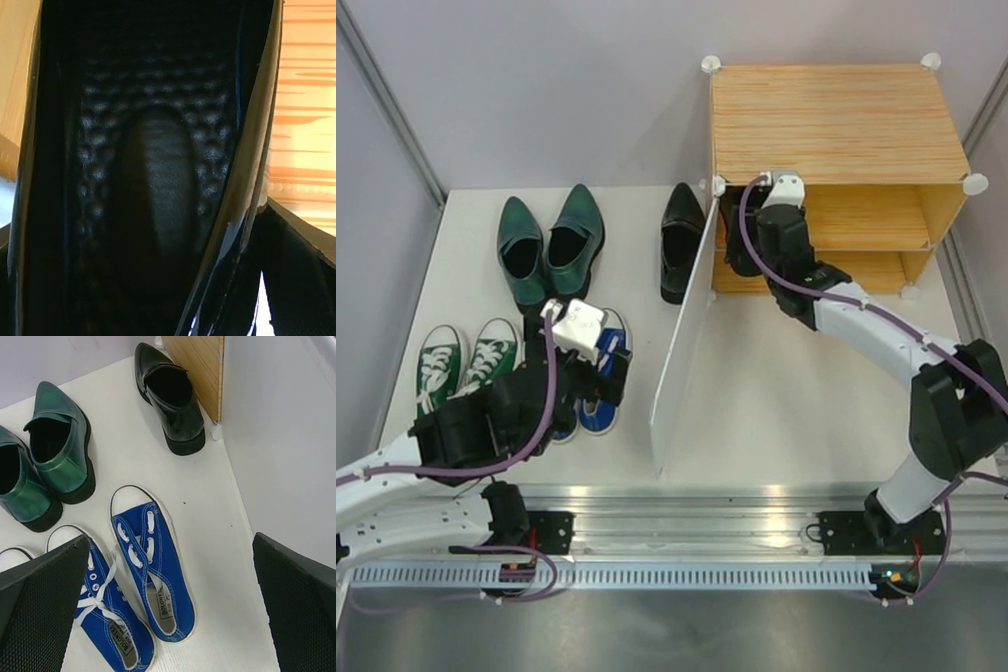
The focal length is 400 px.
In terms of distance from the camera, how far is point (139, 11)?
0.110 metres

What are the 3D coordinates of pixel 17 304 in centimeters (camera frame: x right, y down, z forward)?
(-3.4, 3.1, 9.0)

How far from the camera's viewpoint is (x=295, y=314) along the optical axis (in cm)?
10.5

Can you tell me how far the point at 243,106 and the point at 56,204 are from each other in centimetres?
5.4

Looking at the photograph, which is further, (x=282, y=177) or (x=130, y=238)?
(x=282, y=177)

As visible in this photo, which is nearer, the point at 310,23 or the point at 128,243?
the point at 128,243

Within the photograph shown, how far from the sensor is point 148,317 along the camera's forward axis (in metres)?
0.099

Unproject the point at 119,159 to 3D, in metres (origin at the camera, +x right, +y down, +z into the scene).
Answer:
(-0.013, -0.002, 0.105)

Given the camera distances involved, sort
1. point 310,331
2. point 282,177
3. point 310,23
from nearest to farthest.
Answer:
point 310,331 → point 282,177 → point 310,23

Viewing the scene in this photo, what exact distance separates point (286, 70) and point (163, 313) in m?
0.150

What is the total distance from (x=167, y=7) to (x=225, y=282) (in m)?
0.075

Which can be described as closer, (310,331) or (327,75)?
(310,331)

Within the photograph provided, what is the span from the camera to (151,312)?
3.89 inches

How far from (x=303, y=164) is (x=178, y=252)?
111 millimetres

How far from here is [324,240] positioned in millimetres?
100

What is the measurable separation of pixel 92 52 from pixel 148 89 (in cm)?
1.9

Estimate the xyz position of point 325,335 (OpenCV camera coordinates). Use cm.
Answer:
(3.4, 3.6, 8.6)

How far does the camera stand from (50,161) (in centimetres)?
10.0

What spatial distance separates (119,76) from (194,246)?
0.049 m

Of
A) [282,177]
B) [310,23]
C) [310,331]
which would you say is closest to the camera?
[310,331]

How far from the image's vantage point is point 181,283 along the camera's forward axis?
0.099m

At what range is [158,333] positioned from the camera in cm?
9.8

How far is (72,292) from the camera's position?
0.101 metres
